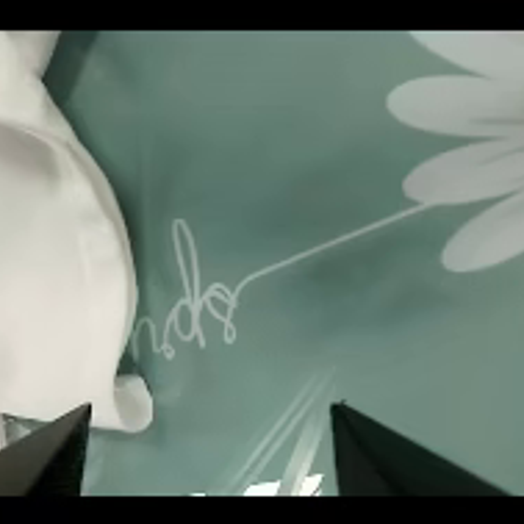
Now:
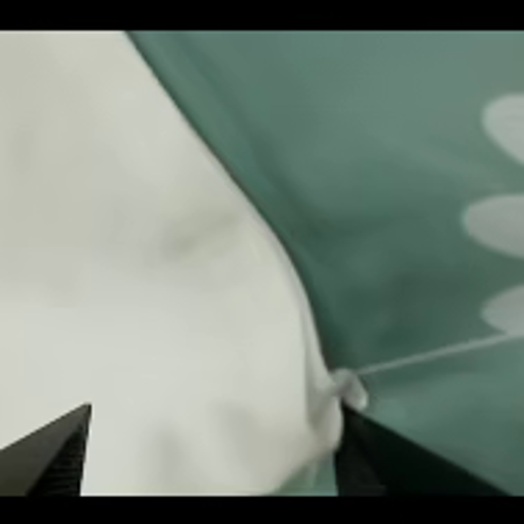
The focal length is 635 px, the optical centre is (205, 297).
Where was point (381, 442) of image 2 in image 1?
on the gripper
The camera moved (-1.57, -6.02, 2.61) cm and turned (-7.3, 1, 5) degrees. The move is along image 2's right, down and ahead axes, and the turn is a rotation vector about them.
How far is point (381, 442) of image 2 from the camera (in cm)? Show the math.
Match in image 1: it moves with the camera, so can't triangulate
Depth ≈ 16.3 cm
